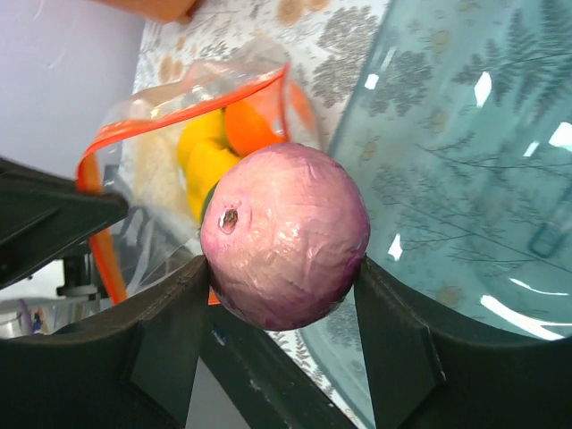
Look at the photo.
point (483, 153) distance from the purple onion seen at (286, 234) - 191 mm
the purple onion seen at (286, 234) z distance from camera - 116 mm
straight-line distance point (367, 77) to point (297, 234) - 237 mm
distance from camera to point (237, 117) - 282 mm
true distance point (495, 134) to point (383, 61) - 112 mm
